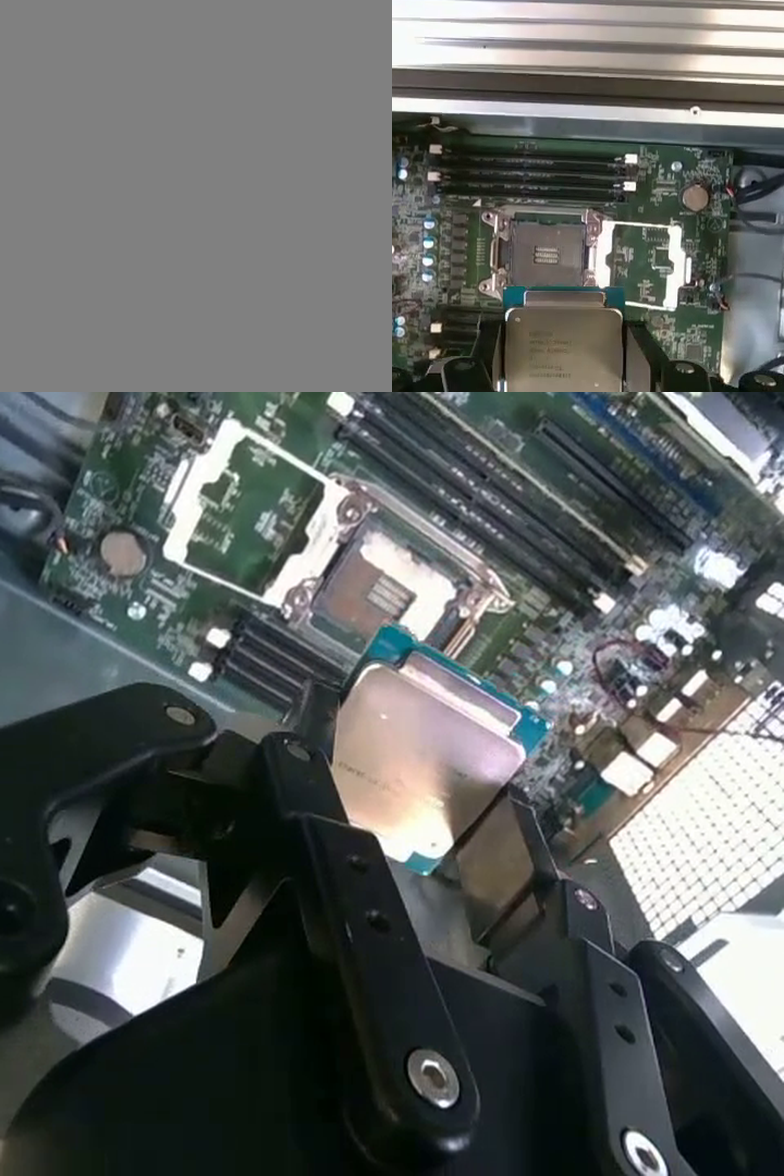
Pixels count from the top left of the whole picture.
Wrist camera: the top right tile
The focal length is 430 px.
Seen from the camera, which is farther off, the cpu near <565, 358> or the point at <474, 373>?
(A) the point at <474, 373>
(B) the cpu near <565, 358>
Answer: (B)
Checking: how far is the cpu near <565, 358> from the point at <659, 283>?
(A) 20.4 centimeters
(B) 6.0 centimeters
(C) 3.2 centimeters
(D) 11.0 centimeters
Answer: (A)
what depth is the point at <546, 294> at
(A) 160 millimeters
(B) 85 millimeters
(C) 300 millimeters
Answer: (A)
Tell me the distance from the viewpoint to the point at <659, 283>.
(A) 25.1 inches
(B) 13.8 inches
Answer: (B)
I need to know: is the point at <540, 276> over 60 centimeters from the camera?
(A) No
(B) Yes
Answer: (A)
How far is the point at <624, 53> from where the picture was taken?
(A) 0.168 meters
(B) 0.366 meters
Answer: (B)
